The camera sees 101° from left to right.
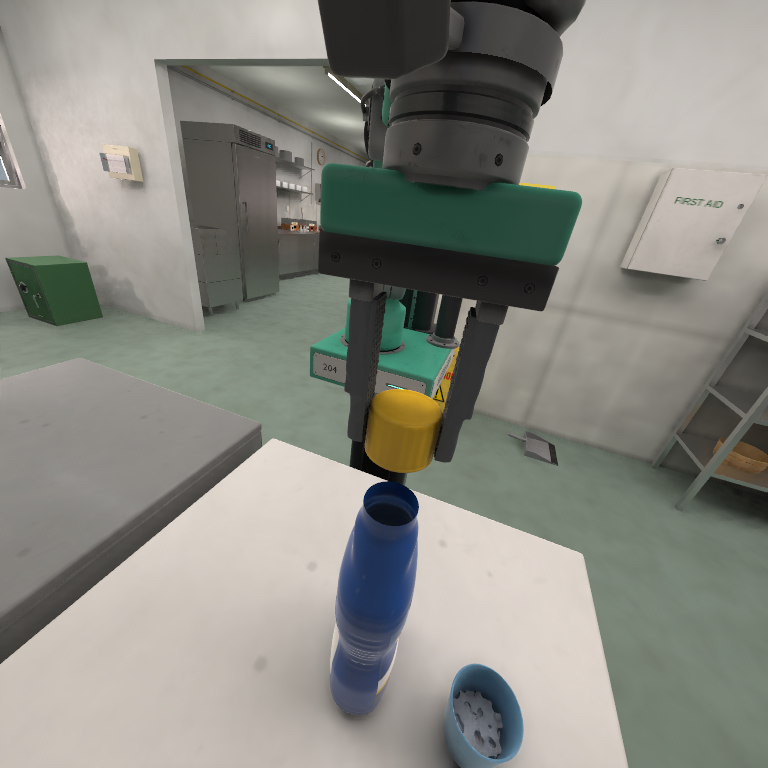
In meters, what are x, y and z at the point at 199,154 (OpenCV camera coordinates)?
(-2.235, -2.780, 3.827)

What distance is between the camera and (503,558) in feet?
1.58

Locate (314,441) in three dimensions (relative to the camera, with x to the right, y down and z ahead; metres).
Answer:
(-0.435, 0.360, 1.976)

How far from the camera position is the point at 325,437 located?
202.4cm

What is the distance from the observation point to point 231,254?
3.74 metres

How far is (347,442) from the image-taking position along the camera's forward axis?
200.7cm

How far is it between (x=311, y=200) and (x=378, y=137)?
7857 millimetres

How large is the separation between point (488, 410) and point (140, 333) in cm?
332.8

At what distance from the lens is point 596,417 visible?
2.21m

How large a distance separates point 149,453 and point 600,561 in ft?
6.00

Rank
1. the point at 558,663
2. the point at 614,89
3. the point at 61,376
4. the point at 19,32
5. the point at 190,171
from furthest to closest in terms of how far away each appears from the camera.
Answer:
the point at 190,171 > the point at 19,32 > the point at 614,89 > the point at 61,376 > the point at 558,663

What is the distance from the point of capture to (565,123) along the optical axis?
168.0cm

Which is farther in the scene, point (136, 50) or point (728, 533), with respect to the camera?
point (136, 50)

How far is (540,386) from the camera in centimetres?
226.4

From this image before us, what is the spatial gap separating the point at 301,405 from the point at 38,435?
1731 mm

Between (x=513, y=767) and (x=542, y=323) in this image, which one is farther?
(x=542, y=323)

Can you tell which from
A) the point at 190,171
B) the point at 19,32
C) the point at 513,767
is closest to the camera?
the point at 513,767

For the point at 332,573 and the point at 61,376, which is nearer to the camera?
the point at 332,573

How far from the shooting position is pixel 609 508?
177.8cm

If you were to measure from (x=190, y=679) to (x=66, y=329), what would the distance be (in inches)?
154.20

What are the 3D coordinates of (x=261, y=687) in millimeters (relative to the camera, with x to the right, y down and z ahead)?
(-124, 307, 320)

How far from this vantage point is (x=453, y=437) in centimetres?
19.8

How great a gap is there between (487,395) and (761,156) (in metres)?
1.79
